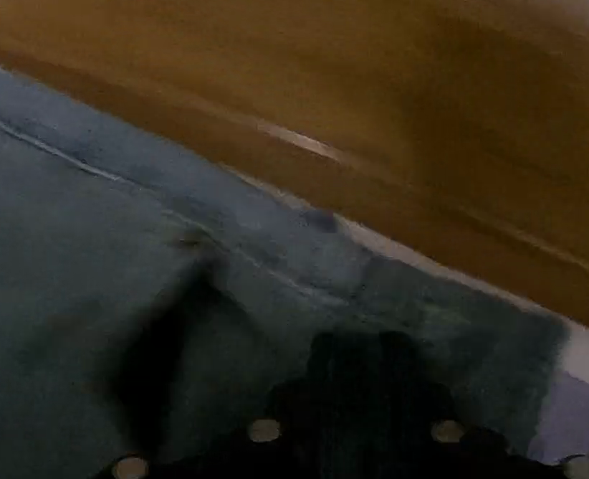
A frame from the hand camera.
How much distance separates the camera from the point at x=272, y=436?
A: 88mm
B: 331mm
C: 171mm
A: 88mm
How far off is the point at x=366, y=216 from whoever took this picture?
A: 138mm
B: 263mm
A: 138mm
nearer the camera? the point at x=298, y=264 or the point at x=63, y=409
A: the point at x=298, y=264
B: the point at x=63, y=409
B: the point at x=63, y=409
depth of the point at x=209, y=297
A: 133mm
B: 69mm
A: 133mm
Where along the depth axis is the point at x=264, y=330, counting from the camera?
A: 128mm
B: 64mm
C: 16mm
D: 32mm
A: 128mm
